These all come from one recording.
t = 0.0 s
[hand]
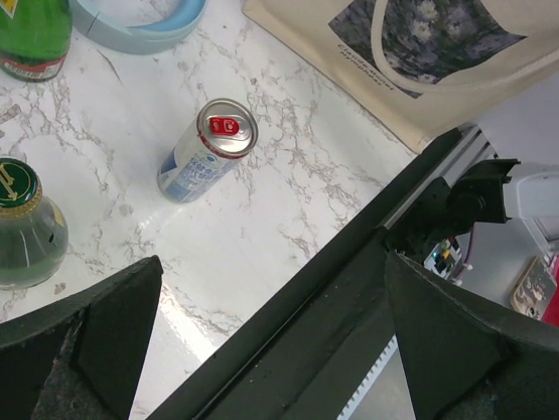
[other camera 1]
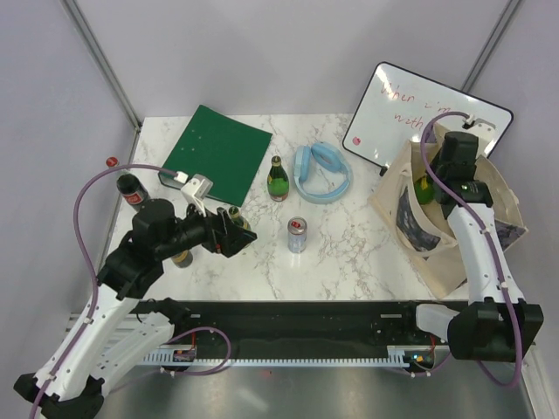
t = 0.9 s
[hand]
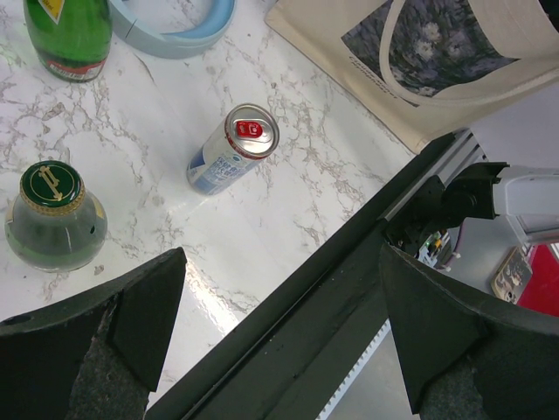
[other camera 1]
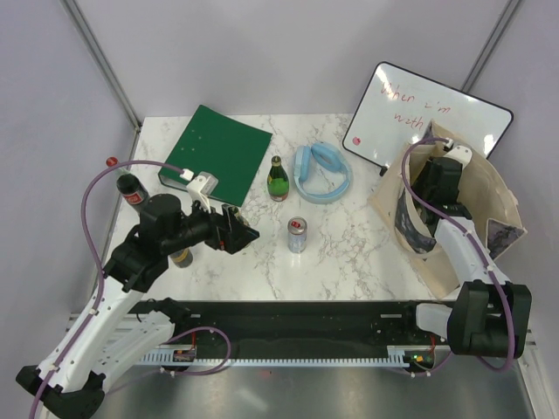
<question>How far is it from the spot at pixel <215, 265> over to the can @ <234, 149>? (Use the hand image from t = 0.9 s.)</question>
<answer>Best guess: 0.158 m.</answer>
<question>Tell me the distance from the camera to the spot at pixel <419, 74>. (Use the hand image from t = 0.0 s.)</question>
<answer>The depth is 0.515 m.</answer>
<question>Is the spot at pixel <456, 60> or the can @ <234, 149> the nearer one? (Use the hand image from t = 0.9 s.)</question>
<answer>The can @ <234, 149> is closer.</answer>
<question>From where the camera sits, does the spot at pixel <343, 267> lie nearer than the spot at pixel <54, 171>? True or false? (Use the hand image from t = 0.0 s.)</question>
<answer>false</answer>
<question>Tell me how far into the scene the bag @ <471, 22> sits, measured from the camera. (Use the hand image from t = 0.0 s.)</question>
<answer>Roughly 0.414 m from the viewpoint.</answer>
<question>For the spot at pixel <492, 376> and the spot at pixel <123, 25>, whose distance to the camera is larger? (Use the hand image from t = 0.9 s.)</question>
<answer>The spot at pixel <123, 25>, I'd say.</answer>
